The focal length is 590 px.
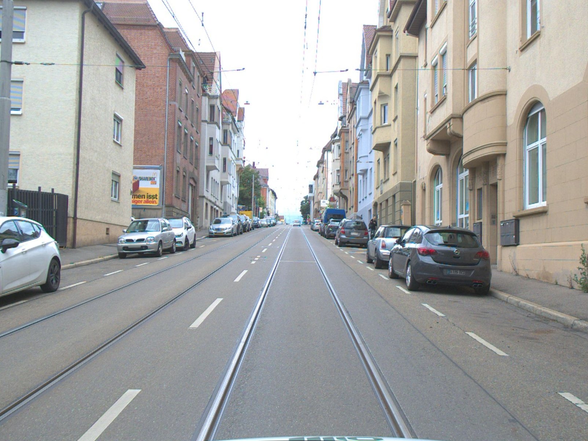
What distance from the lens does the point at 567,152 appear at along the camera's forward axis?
1336 cm

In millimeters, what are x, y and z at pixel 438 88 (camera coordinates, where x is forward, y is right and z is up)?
(22309, 5467, 4758)

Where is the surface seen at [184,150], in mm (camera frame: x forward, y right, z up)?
(47208, -8700, 5277)

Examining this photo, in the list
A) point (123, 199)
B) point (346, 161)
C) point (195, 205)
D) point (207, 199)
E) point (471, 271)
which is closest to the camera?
point (471, 271)

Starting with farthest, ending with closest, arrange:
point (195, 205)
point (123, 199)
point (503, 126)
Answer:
point (195, 205)
point (123, 199)
point (503, 126)

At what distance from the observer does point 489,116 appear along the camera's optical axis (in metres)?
17.5

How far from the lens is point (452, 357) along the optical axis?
263 inches

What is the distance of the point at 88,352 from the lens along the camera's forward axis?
6.71m

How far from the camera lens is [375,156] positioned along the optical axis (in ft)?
149

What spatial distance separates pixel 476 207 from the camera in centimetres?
1995

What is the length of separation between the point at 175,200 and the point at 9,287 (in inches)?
1373

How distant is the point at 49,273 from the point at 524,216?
11.8m

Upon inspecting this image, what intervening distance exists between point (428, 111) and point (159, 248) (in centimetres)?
1181

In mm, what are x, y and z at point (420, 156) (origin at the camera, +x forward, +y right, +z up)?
(29004, 6232, 2980)

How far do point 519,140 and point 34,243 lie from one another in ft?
41.0

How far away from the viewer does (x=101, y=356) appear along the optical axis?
6.69 meters

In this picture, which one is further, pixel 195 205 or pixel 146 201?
pixel 195 205

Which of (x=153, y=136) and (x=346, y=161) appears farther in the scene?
(x=346, y=161)

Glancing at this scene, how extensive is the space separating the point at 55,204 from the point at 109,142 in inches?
216

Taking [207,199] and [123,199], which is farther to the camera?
[207,199]

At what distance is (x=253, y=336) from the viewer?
26.6 feet

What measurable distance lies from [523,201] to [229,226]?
3133 cm

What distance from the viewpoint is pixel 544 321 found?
32.3ft
